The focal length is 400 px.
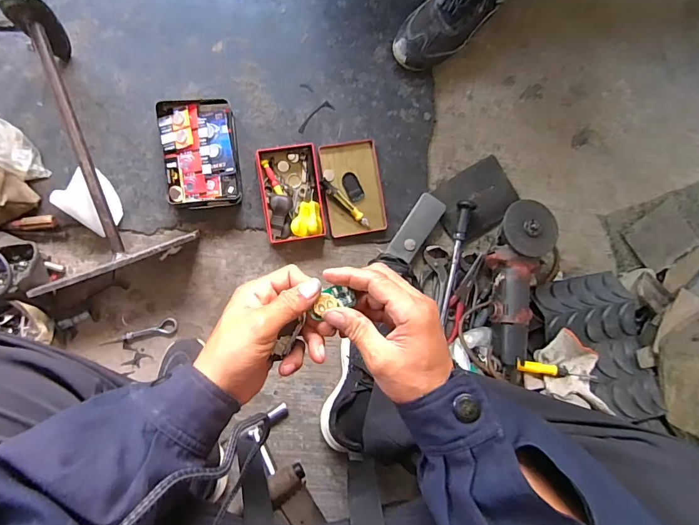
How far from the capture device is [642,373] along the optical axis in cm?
75.1

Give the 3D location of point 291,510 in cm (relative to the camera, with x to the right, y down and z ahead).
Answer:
(-7.1, 29.3, 46.6)

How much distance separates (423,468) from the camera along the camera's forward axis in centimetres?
34.9

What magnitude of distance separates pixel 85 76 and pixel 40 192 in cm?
19.5

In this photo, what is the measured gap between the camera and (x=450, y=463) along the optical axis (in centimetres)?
32.5

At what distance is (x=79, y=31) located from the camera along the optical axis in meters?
0.592

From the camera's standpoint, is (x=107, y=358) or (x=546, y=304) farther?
(x=546, y=304)

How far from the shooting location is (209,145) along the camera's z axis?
2.003 feet

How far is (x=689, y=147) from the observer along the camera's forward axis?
85.2 cm

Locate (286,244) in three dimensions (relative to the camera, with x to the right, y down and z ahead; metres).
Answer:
(-0.113, -0.031, 0.690)

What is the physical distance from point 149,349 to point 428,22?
698 millimetres

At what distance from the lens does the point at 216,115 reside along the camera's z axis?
61.6 centimetres

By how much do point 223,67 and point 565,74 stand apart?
625mm

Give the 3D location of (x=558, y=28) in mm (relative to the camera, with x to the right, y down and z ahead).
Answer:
(381, -434, 817)

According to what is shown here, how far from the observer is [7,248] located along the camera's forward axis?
52.6 cm

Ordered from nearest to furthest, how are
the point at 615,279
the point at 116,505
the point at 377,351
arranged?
the point at 116,505, the point at 377,351, the point at 615,279

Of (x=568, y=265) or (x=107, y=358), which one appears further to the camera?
(x=568, y=265)

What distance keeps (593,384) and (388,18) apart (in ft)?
2.323

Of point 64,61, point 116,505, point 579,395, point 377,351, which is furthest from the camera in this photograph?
point 579,395

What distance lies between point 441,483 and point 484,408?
6.9cm

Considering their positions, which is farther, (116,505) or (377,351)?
(377,351)

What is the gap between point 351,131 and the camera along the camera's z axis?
717mm

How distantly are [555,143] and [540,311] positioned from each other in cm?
32.1
